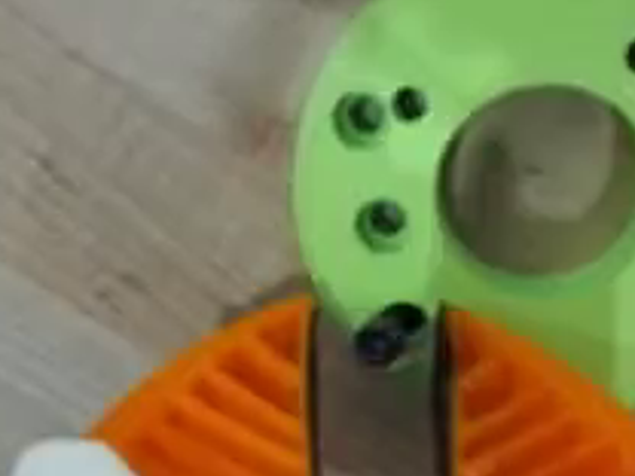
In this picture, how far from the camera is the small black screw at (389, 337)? Roughly 20.0 centimetres
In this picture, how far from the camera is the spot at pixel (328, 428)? Roughly 22.8 centimetres
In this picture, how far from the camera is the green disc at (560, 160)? Roughly 21.1 centimetres
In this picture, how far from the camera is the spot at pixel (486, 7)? Roughly 19.0 centimetres
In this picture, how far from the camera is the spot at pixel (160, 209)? Roughly 22.4 centimetres
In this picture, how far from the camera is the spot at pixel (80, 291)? Roughly 23.0 centimetres
